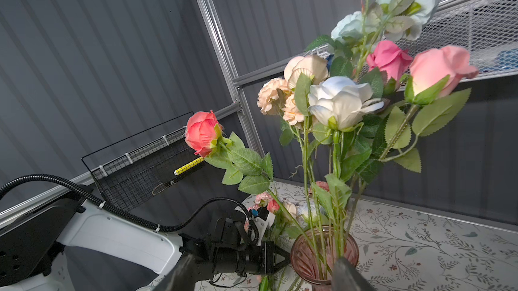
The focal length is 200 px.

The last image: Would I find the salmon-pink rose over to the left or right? right
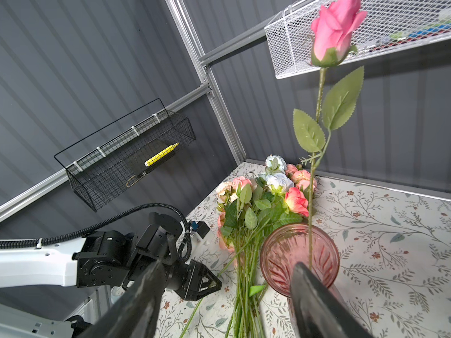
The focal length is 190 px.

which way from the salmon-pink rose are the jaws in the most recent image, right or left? left
